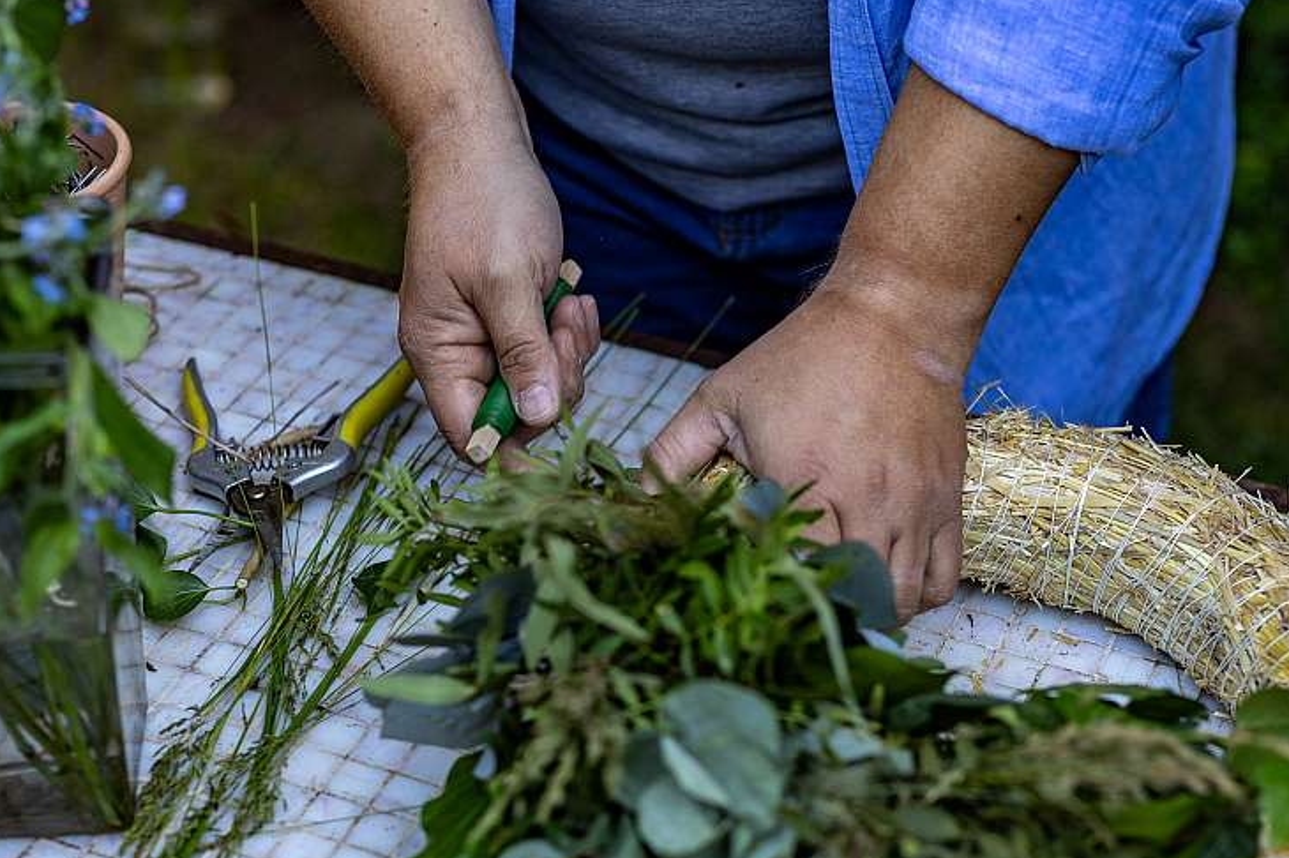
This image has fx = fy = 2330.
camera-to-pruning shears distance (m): 1.31
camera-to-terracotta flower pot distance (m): 1.29
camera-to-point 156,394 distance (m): 1.42
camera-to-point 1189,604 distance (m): 1.20
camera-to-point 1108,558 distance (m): 1.22
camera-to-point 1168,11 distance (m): 1.20
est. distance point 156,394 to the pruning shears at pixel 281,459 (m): 0.14
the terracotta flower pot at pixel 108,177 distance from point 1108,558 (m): 0.58
